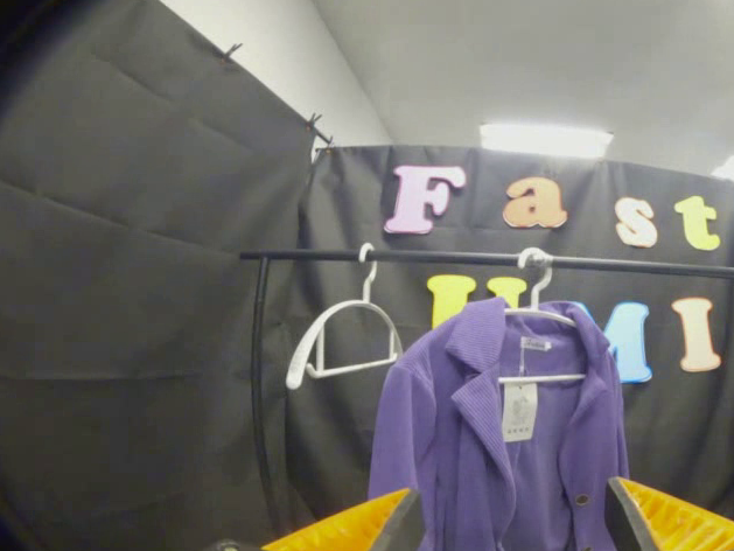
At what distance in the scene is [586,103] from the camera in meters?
2.411

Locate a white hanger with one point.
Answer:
(538, 313)

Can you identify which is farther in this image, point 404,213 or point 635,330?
point 404,213

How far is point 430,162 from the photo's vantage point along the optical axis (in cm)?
149.5

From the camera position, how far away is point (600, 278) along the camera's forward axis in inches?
44.02

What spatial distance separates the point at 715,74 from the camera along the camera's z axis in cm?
139.5

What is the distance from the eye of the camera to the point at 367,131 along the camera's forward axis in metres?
2.979

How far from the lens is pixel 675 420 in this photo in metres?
0.842

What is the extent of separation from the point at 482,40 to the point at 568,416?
2.689 m

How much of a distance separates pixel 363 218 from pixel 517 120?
245.9cm

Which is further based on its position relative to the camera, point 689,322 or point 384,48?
point 384,48

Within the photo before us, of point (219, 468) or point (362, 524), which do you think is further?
point (219, 468)

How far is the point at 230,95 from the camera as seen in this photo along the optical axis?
3.758 ft

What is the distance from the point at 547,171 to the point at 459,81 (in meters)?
1.814

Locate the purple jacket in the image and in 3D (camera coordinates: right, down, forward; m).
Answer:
(502,459), at (0.133, 0.230, 0.342)

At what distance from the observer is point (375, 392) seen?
3.813 ft

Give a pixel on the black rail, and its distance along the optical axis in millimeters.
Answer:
(512, 260), 503 millimeters

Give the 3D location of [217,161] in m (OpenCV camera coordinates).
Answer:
(-0.535, -0.420, 1.134)

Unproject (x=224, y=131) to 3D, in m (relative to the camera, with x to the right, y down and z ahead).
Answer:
(-0.545, -0.552, 1.152)

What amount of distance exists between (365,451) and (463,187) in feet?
3.812
